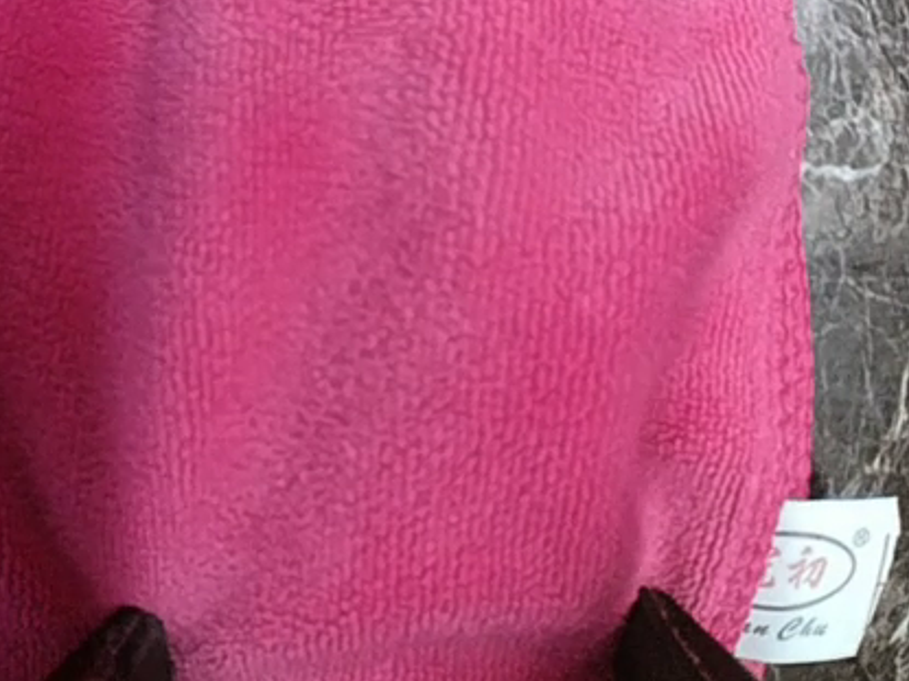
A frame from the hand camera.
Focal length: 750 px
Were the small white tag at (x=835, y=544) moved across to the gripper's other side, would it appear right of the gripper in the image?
No
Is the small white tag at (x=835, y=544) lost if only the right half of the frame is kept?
No
